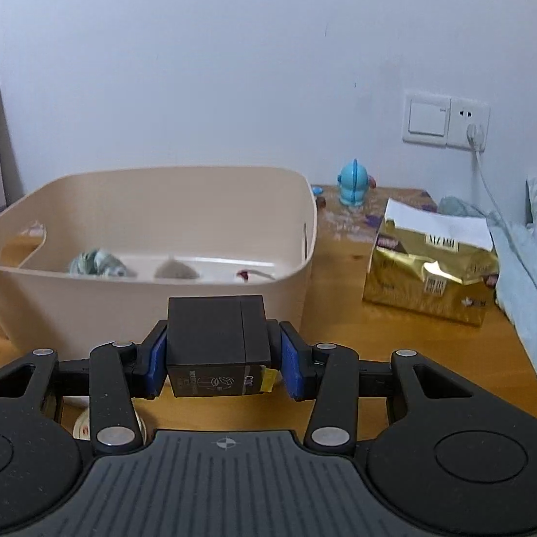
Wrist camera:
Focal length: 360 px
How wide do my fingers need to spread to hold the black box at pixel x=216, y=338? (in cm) The real-world width of the black box at pixel x=216, y=338 is close to 3.5 cm.
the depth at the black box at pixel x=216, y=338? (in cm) The distance from the camera to the black box at pixel x=216, y=338 is 12.3 cm.
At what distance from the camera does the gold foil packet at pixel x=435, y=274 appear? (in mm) The depth of the gold foil packet at pixel x=435, y=274 is 293 mm.
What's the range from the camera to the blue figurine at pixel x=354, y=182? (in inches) The blue figurine at pixel x=354, y=182 lies at roughly 20.6 in from the camera.
